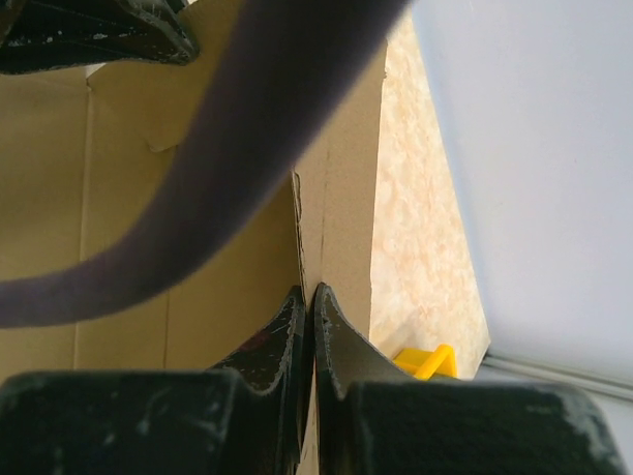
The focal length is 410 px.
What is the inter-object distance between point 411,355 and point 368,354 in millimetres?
461

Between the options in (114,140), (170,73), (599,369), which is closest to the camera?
(170,73)

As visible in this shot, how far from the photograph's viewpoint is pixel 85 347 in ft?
0.835

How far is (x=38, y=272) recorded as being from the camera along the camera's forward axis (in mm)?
235

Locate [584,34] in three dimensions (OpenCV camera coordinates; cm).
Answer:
(29.6, -22.4, 44.0)

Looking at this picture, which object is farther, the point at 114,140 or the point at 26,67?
the point at 114,140

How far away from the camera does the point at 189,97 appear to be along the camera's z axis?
0.215m

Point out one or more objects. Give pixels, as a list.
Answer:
- purple cable [248, 143]

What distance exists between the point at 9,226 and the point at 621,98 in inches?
23.06

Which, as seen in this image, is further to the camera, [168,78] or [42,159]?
[42,159]

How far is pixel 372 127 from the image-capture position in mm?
166

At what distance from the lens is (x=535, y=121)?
52.1cm

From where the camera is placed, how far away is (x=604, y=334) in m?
0.638

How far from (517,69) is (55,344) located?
0.555 m

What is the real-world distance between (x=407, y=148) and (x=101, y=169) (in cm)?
37.6

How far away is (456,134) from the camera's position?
597mm

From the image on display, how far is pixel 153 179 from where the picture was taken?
28.2 centimetres

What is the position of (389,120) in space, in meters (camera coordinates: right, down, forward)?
(0.089, -0.142, 0.493)
